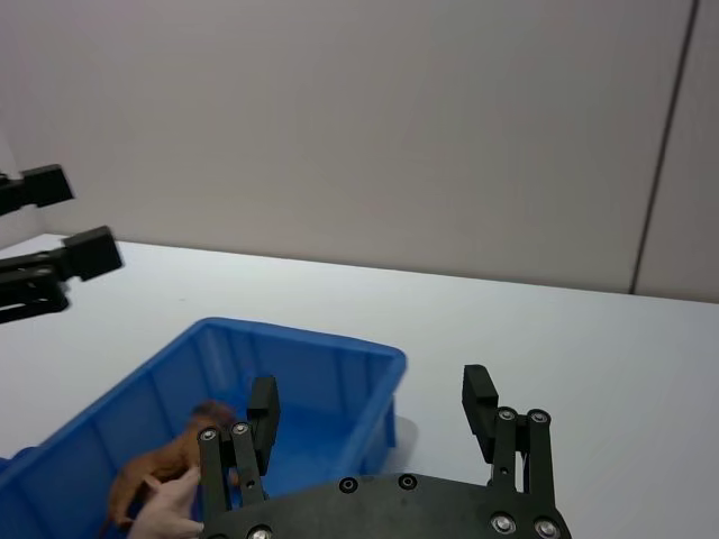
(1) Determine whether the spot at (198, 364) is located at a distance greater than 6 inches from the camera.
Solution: Yes
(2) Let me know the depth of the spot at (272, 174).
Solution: Approx. 23.1 inches
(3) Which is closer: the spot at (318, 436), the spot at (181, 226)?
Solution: The spot at (318, 436)
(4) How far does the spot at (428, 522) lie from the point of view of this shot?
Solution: Approx. 3.7 inches
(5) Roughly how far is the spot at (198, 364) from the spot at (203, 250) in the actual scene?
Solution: Approx. 13.8 inches
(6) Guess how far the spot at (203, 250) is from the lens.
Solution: Approx. 26.5 inches
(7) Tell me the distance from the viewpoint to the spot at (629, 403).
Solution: Approx. 13.4 inches
